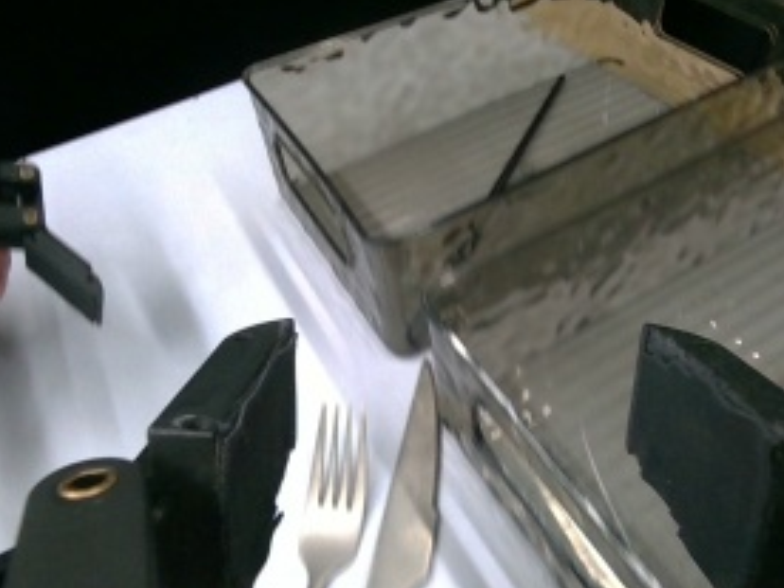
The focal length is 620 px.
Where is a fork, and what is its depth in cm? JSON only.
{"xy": [333, 509], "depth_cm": 24.4}
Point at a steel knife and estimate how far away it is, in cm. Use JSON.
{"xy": [401, 566], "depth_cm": 22.5}
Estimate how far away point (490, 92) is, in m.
0.404
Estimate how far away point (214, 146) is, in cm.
41.6
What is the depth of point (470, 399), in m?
0.208
